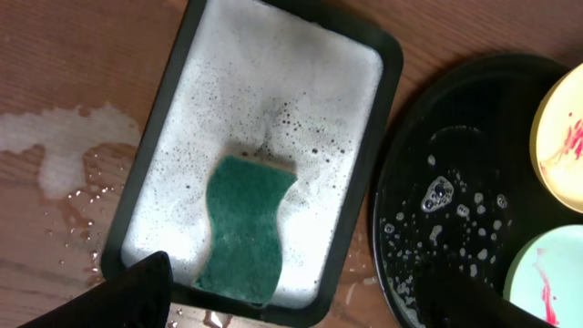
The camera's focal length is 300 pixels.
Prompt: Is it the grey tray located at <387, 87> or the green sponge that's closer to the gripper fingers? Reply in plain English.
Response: The green sponge.

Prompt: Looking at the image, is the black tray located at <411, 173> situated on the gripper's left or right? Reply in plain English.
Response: Right.

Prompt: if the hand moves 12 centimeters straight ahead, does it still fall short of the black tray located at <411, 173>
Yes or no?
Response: Yes.

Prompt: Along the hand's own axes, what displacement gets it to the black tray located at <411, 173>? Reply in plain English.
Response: You'd move 12.3 centimeters right, 7.2 centimeters down and 20.3 centimeters forward.

